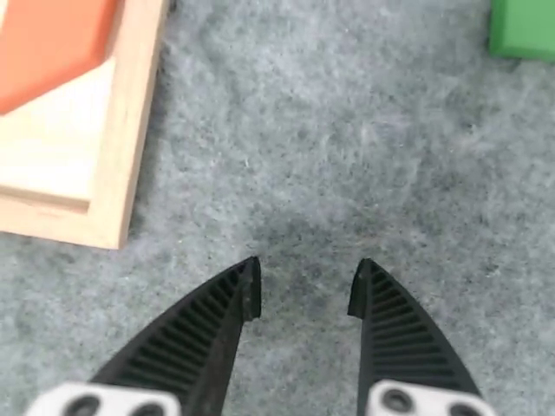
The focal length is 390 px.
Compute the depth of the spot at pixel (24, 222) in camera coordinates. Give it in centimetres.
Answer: 12.4 cm
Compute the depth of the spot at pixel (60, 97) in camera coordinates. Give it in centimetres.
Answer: 12.6 cm
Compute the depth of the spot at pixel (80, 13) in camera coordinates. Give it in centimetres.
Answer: 11.9 cm
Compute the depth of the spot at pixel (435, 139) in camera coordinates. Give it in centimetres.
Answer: 14.1 cm
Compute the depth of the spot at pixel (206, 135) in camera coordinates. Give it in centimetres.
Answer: 13.4 cm
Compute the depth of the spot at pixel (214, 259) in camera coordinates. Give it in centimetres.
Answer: 13.7 cm
